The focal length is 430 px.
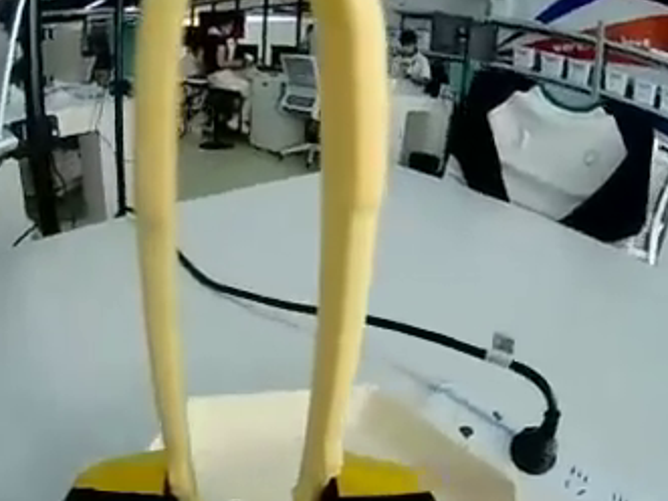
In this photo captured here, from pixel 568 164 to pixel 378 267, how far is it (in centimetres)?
56.8

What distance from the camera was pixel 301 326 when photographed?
13.94 inches

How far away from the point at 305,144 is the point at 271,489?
3.818m

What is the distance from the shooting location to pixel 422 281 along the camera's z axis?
0.457 meters

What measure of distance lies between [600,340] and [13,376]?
21.44 inches

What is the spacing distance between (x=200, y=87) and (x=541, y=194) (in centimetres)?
398.6

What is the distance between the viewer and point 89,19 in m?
3.673

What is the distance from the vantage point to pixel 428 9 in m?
4.619

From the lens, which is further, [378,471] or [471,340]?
[471,340]

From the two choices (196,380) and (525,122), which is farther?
(525,122)

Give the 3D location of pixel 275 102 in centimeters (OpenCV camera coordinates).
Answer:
(-51.0, -139.2, 378.4)

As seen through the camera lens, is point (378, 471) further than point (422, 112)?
No

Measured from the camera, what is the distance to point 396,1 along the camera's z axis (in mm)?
4847

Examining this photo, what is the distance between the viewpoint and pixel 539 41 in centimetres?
397.2

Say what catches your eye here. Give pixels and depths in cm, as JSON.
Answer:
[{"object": "container", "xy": [418, 457], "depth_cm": 22.2}]

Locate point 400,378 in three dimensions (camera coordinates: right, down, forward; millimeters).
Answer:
(53, 95, 309)

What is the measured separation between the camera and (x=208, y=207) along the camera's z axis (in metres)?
0.578

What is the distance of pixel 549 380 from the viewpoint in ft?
1.057
